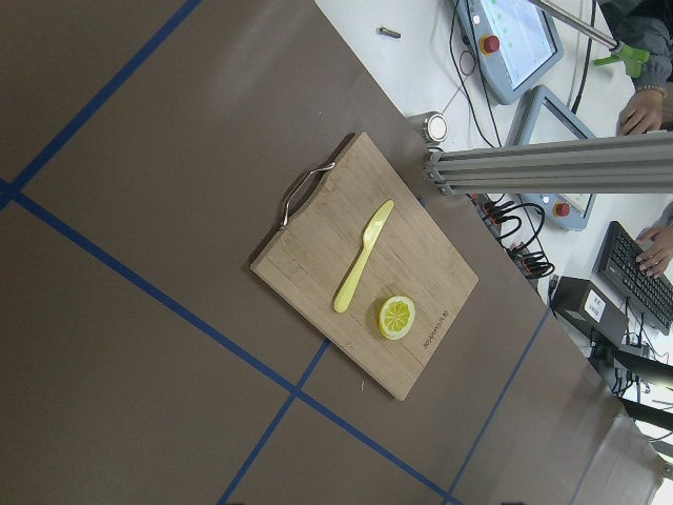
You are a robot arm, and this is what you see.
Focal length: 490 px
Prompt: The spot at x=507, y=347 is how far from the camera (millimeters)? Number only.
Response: 898

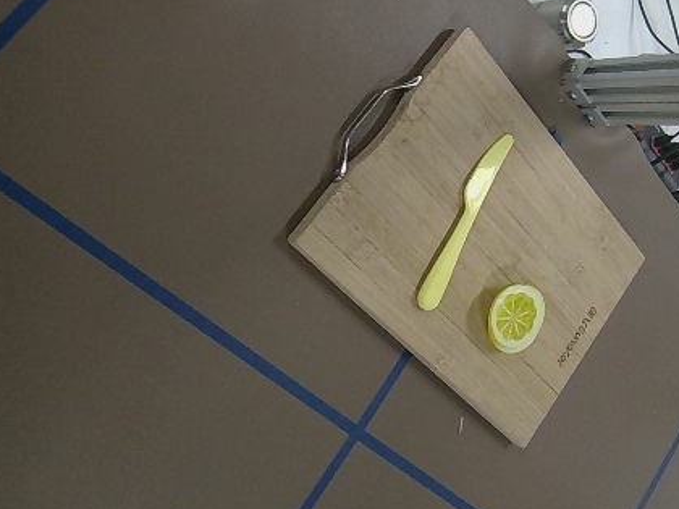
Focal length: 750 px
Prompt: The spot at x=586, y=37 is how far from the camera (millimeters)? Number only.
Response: 791

